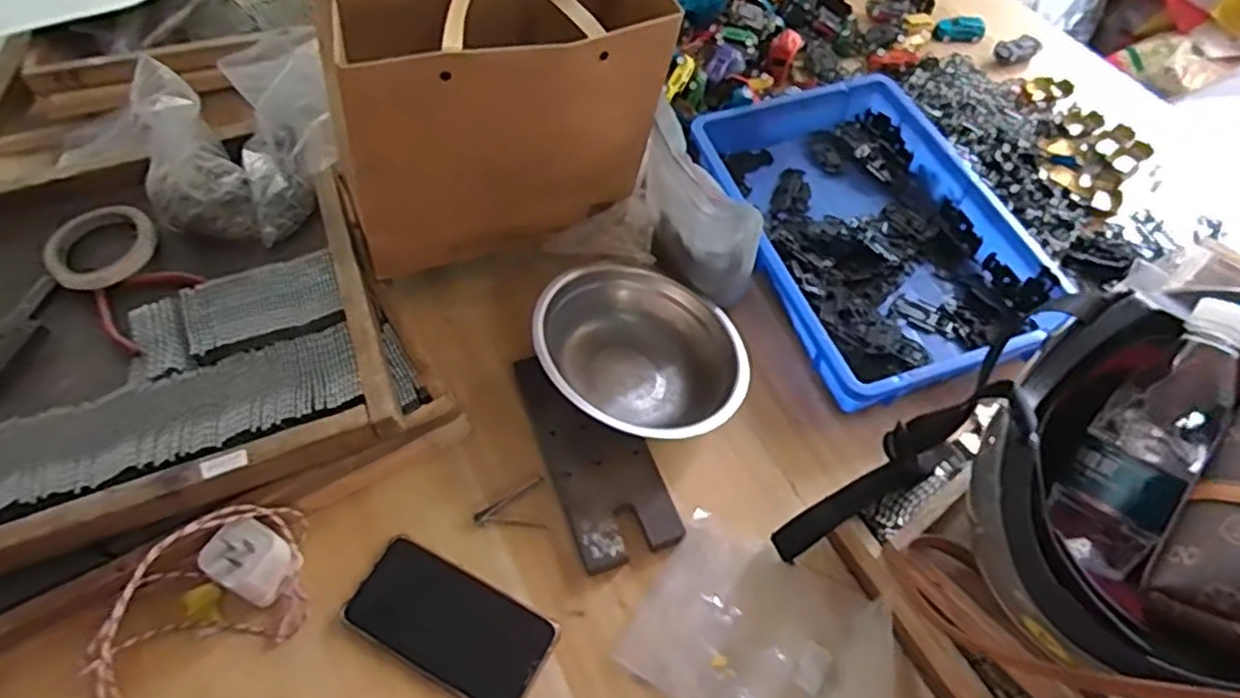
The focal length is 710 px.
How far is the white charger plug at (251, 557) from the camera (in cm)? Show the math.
Edge pixels: (204, 545), (279, 593)
Physical size ≈ 6.8 cm
Apparent size = √((279 - 204)² + (593 - 545)²) = 89 px
Depth = focal length × physical size / apparent size = 710 × 6.8 / 89 = 54.2 cm
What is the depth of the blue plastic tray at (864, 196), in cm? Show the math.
Edge pixels: (811, 87), (967, 371)
Physical size ≈ 33.7 cm
Apparent size = √((967 - 811)² + (371 - 87)²) = 324 px
Depth = focal length × physical size / apparent size = 710 × 33.7 / 324 = 73.8 cm
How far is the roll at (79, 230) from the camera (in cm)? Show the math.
Edge pixels: (47, 273), (153, 224)
Physical size ≈ 10.9 cm
Apparent size = √((153 - 47)² + (273 - 224)²) = 117 px
Depth = focal length × physical size / apparent size = 710 × 10.9 / 117 = 66.1 cm
